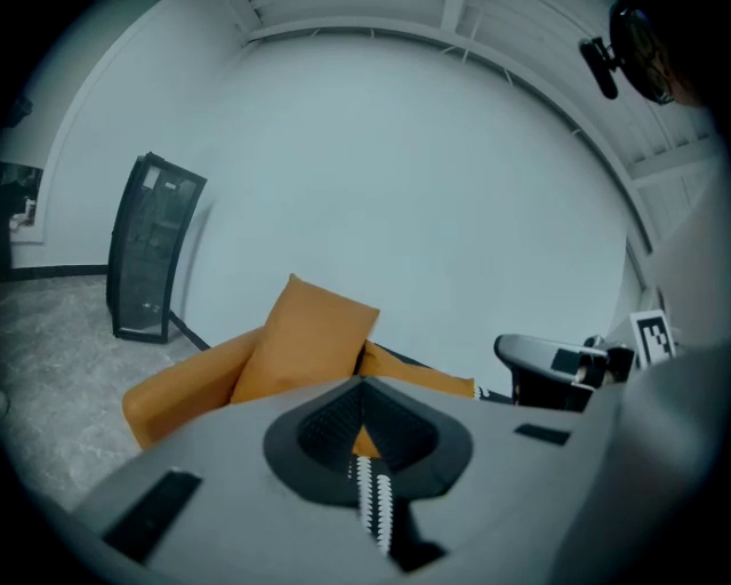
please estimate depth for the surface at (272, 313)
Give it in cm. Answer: 53.9cm.
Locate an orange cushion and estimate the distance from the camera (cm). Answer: (302, 343), 50.7cm
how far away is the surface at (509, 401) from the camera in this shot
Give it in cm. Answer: 69.4cm.
